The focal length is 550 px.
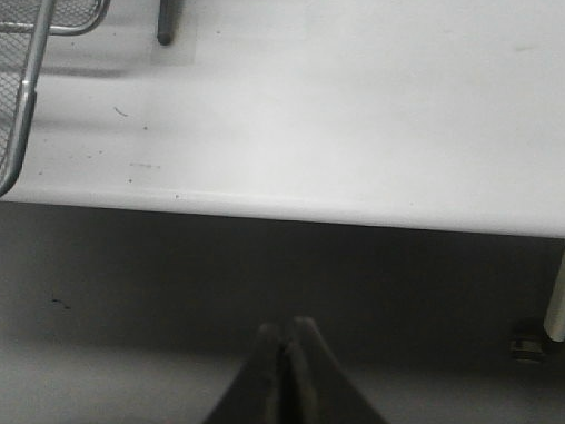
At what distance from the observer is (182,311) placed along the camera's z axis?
1052mm

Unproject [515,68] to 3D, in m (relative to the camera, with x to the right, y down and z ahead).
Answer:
(0.155, -0.095, 0.368)

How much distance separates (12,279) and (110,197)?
858 millimetres

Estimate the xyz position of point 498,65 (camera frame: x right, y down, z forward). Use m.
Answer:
(0.145, -0.098, 0.370)

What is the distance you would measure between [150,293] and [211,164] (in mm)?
764

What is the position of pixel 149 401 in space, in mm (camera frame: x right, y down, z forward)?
(-244, 347, 1009)

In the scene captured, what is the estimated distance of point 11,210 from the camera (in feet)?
3.687

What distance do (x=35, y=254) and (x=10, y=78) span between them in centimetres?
80.5

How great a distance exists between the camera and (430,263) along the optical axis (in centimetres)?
104.5

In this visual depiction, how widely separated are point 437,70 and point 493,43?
0.142ft

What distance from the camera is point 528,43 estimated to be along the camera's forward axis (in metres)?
0.374

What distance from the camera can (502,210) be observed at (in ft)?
1.113

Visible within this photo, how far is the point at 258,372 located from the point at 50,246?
111.0 centimetres

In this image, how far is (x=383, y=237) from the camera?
1045 mm

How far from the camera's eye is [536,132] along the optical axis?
0.354 m

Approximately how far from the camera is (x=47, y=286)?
1078 millimetres

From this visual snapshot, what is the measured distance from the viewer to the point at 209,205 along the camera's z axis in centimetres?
34.8

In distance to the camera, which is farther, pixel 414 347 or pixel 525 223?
pixel 414 347

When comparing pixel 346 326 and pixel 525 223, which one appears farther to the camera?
pixel 346 326

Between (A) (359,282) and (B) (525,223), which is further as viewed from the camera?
(A) (359,282)

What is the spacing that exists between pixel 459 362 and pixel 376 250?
0.823 ft
